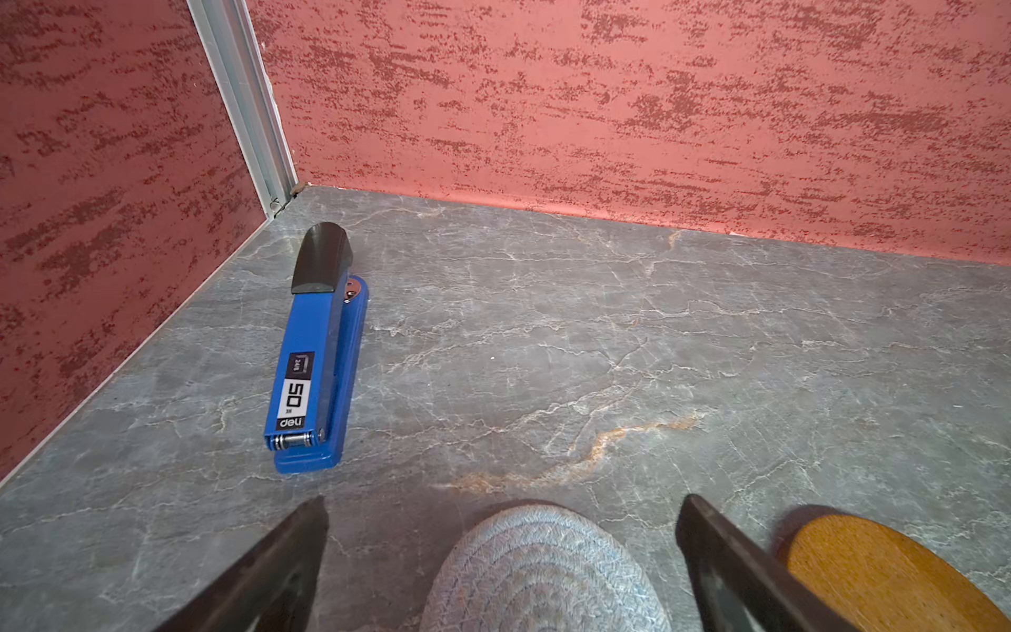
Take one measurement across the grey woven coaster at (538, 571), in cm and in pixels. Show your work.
Physical span ≈ 9.7 cm
Edge pixels: (440, 568), (641, 568)
Span in pixels = 641 − 440 = 201 px
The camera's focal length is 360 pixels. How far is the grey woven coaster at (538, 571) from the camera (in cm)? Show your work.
Depth = focal length × physical span ÷ span in pixels = 360 × 9.7 ÷ 201 = 17.4 cm
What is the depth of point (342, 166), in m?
0.43
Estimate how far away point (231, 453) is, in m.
0.20
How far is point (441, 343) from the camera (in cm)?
26.4
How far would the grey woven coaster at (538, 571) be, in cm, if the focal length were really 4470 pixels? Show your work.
Depth = focal length × physical span ÷ span in pixels = 4470 × 9.7 ÷ 201 = 215.7 cm
